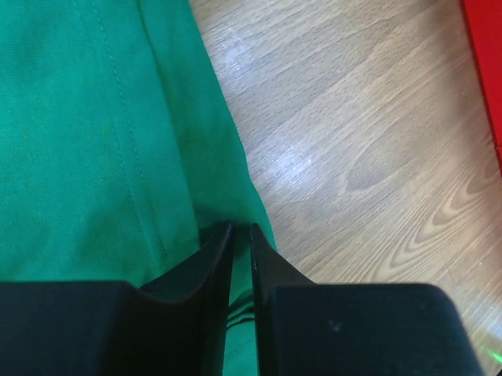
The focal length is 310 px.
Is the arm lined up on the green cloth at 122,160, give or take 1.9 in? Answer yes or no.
no
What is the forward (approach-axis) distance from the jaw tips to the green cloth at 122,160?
Around 0.8 cm to go.
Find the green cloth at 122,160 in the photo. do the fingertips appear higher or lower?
In the photo, the fingertips appear lower than the green cloth at 122,160.
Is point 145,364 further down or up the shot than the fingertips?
In the shot, point 145,364 appears further down.
